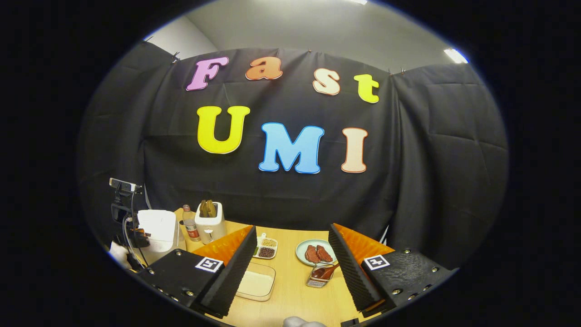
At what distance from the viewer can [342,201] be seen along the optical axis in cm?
82.7

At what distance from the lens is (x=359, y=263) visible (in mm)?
67

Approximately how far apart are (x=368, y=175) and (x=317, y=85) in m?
0.706

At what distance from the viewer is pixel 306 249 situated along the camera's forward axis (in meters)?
0.565

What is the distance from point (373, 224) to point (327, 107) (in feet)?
2.914

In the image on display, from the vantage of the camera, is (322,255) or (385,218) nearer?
(322,255)

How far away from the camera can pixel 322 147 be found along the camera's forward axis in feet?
2.586

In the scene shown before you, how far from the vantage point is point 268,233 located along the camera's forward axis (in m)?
0.680

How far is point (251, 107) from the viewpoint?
0.726 m

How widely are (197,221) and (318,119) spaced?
82.7 cm

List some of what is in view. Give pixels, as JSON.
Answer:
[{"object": "rice cooker", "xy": [159, 225]}, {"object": "metal chopstick holder", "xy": [316, 281]}, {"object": "wooden table", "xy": [290, 299]}]

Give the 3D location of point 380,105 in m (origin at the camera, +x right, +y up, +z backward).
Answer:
(0.621, 0.487, -0.796)

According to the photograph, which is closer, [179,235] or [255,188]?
[179,235]

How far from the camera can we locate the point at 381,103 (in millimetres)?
796

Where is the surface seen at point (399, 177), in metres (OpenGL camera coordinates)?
(0.704, -0.083, -0.760)

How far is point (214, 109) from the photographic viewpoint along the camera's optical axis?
2.286 feet

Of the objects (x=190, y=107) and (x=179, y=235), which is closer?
(x=179, y=235)

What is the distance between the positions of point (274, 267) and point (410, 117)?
4.102ft
